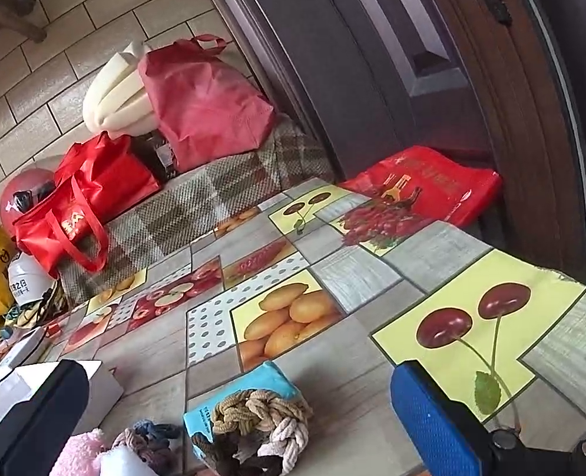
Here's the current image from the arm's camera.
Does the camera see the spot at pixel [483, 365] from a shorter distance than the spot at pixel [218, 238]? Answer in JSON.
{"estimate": true}

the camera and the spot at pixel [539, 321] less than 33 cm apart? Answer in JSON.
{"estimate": true}

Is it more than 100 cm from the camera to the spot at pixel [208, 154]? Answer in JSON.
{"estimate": false}

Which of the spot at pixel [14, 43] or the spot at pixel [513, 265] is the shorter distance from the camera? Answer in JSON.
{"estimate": "spot at pixel [513, 265]"}

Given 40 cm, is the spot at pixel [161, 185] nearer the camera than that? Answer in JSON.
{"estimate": false}

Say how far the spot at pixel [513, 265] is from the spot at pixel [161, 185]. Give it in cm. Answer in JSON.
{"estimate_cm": 81.8}

